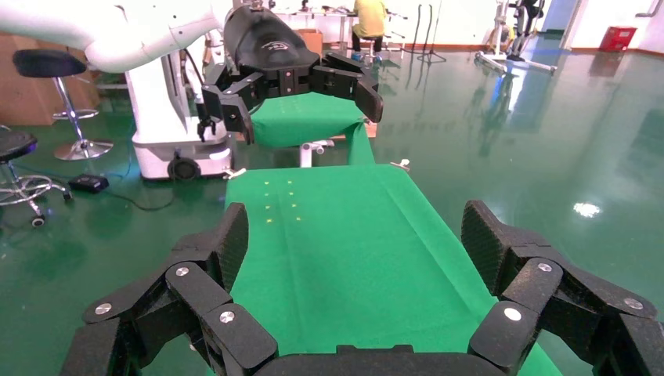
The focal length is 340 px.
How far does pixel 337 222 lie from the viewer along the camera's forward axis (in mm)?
878

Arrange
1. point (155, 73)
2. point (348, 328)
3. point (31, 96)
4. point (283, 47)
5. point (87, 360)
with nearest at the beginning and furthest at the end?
point (87, 360), point (283, 47), point (348, 328), point (155, 73), point (31, 96)

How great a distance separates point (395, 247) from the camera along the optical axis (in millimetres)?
800

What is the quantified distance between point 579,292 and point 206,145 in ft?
7.000

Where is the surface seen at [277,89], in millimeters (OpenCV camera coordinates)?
(-52, -93, 311)

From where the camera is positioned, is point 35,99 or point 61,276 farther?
point 35,99

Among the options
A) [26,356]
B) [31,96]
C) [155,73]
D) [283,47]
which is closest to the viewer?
[283,47]

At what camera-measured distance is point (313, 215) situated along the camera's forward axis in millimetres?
903

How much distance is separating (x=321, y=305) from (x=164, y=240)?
48.49 inches

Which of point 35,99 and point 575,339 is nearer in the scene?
point 575,339

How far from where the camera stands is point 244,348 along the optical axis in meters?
0.074

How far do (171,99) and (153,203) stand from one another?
0.581m

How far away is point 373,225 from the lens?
0.870 metres

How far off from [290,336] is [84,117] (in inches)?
125.44

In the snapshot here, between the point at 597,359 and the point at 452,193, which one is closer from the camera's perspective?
the point at 597,359

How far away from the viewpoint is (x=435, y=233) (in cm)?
84.2

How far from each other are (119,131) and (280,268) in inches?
100.28

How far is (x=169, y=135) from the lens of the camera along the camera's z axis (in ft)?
6.466

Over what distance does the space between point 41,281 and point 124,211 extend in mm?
489

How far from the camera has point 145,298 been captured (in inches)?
3.65

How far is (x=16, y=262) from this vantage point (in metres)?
1.485

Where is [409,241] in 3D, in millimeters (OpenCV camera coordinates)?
(181, 119, 816)

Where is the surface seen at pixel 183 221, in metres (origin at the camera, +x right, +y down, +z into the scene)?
(-0.768, 0.150, 1.735)
